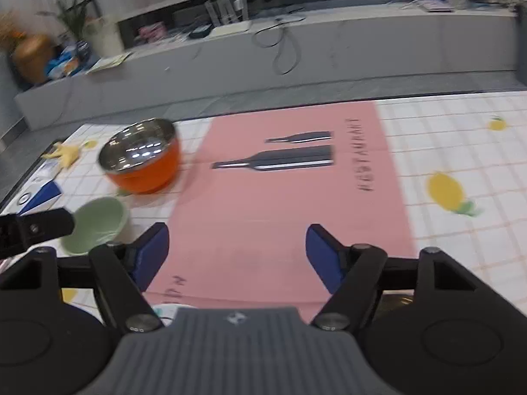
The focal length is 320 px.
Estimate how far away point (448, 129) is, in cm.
40.3
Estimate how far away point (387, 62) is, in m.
1.345
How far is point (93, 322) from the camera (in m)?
0.052
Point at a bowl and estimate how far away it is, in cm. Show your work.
Location: (153, 164)
Edge pixels: (109, 178), (177, 137)
Apparent span = sqrt((177 - 109)^2 + (178 - 137)^2) = 79 px
Physical span ≈ 10.6 cm
Depth = focal length * physical span / apparent span = 320 * 10.6 / 79 = 42.9 cm
